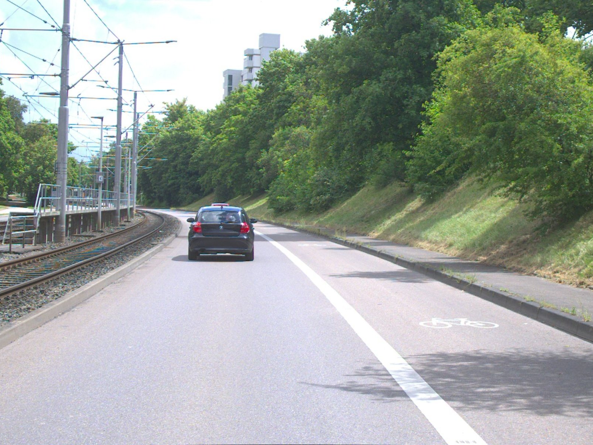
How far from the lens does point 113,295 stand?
20212 mm

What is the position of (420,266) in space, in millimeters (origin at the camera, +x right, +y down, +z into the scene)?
(2876, 1020, 29587)

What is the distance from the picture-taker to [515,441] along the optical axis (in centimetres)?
837

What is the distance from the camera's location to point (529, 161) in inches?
1090

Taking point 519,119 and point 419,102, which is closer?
point 519,119

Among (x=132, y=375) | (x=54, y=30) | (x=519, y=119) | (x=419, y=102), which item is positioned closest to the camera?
(x=132, y=375)

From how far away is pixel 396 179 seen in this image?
2738 inches

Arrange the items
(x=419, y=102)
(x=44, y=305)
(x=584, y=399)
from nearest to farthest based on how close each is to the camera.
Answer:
(x=584, y=399)
(x=44, y=305)
(x=419, y=102)

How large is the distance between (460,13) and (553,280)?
36.2 metres

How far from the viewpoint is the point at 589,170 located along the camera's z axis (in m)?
26.2

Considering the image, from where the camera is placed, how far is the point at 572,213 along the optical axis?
91.5 ft

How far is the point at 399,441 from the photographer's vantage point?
26.9ft

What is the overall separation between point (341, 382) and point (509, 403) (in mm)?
1702

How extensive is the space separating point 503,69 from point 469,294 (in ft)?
24.2

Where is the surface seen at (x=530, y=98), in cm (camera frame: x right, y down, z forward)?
(489, -257, 2658)

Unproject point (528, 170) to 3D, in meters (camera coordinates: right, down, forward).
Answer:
(5.07, -1.12, 27.80)

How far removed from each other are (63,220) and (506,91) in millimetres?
22725

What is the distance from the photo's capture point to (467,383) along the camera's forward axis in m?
11.0

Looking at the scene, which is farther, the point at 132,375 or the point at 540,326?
the point at 540,326

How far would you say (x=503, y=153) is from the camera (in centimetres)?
2714

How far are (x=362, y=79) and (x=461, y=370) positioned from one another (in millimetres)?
49890

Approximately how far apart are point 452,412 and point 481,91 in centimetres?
1838

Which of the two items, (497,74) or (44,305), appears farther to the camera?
(497,74)
